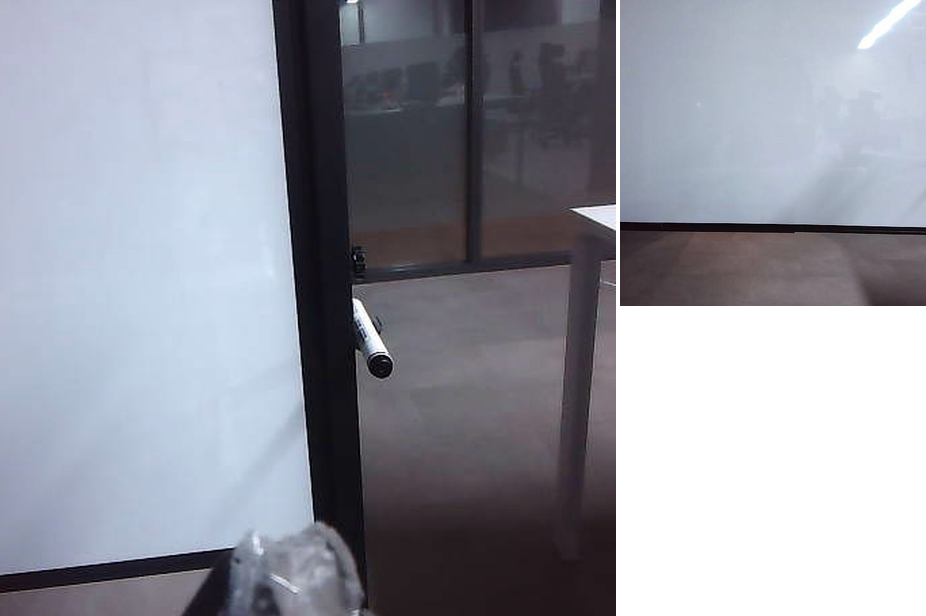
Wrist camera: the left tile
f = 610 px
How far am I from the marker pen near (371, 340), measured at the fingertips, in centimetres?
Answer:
32.6 cm
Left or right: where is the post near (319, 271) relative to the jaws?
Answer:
right
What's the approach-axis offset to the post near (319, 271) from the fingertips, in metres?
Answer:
0.306 m
